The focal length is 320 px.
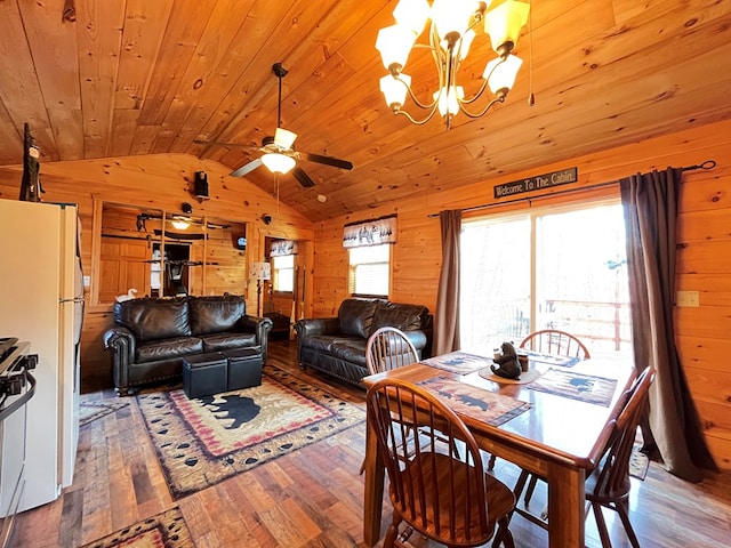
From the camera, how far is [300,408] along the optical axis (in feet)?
9.96

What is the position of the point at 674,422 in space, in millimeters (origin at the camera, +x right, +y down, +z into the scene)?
(2096, 1011, 2180)

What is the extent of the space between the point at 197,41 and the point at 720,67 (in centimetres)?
324

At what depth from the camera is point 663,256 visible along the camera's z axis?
7.56 ft

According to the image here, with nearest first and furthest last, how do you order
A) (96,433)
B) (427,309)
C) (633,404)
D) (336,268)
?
(633,404) → (96,433) → (427,309) → (336,268)

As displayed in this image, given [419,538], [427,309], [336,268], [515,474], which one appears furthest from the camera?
[336,268]

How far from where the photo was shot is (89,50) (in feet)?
6.21

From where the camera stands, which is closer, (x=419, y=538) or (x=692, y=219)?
(x=419, y=538)

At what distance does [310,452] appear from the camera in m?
2.30

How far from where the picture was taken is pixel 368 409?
129 cm

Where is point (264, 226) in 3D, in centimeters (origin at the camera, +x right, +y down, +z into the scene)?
(-173, -81, 548)

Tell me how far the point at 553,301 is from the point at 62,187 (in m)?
5.68

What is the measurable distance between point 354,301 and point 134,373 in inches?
106

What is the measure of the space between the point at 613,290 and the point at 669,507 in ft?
5.28

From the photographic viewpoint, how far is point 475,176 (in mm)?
3529

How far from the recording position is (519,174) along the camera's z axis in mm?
3258

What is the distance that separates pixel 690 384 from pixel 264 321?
4177 mm

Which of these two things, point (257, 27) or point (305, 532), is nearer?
point (305, 532)

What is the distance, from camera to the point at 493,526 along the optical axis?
1080 mm

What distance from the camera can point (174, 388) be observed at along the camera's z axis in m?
3.53

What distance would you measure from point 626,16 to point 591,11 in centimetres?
19

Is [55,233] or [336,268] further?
[336,268]

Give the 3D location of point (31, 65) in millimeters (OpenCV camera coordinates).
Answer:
(-1943, -1212, 1868)
